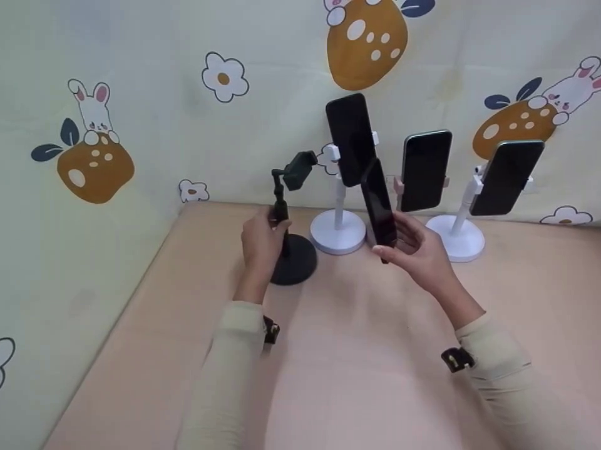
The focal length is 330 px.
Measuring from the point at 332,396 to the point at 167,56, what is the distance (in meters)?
0.634

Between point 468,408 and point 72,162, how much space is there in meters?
0.705

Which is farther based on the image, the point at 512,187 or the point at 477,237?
the point at 477,237

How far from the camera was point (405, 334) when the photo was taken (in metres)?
0.577

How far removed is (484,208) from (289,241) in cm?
38.6

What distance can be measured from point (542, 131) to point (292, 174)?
0.450 metres

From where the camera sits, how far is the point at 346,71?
514mm

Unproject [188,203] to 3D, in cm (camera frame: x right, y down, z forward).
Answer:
(-29.1, -5.6, 85.3)

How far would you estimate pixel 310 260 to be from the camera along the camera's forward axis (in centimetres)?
69.8

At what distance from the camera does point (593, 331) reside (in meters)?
0.554

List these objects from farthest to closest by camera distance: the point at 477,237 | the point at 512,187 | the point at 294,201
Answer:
the point at 294,201 > the point at 477,237 > the point at 512,187

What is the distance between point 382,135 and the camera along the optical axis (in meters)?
0.563

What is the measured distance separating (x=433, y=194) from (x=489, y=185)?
0.084 meters

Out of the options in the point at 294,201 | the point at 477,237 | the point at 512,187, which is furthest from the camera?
the point at 294,201

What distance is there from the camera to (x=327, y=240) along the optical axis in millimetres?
717

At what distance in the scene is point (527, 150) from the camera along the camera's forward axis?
0.479m

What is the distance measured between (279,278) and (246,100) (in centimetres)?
35.3

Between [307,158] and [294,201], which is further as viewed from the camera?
[294,201]

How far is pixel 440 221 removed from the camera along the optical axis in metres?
0.741

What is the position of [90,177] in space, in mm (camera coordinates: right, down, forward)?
(-342, -78, 538)

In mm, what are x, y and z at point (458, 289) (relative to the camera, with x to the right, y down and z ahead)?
(210, 86, 429)

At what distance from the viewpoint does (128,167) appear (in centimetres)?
60.5
